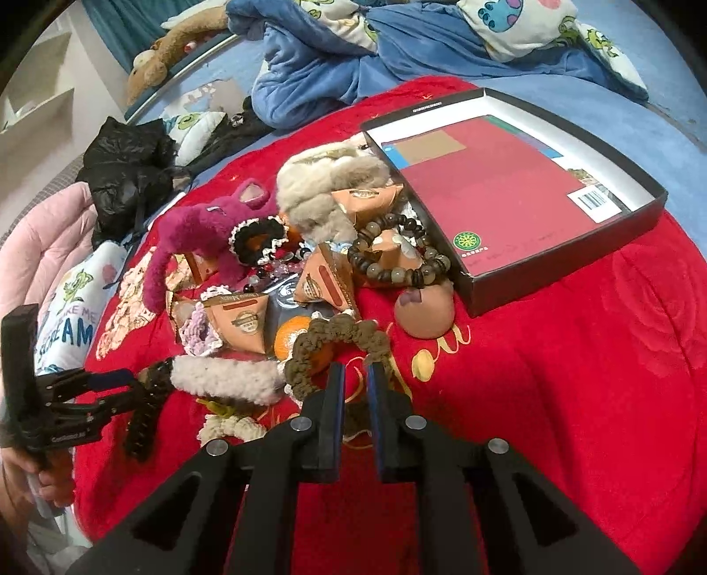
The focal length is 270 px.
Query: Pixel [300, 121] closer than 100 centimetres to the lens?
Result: yes
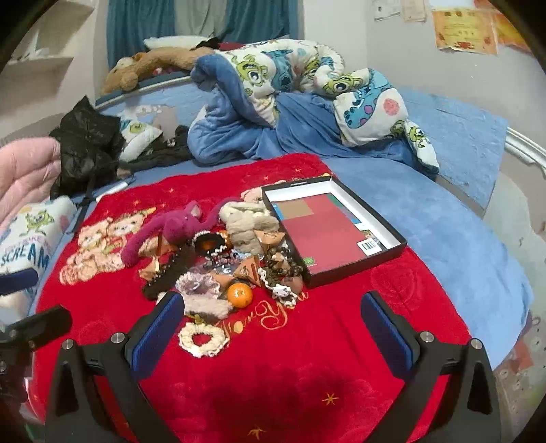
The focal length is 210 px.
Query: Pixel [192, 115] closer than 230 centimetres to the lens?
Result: yes
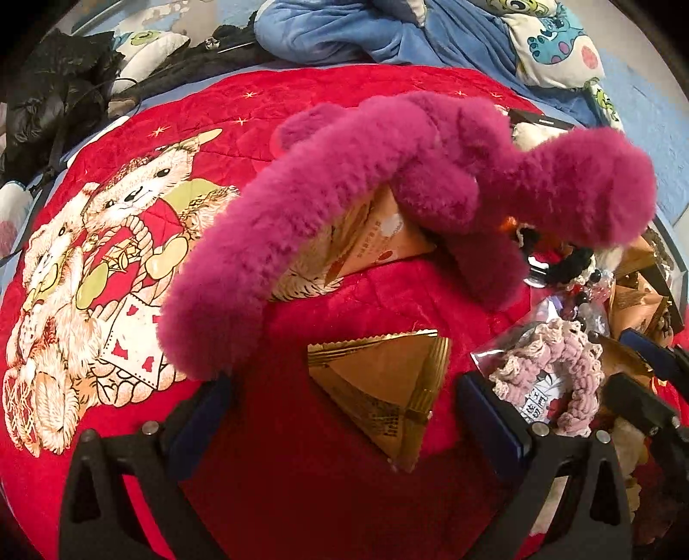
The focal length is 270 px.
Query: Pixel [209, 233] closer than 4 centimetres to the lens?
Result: no
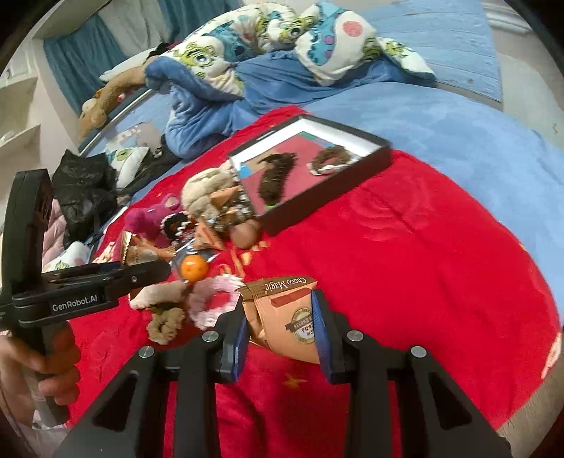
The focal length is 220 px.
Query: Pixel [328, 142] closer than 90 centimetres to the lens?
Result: yes
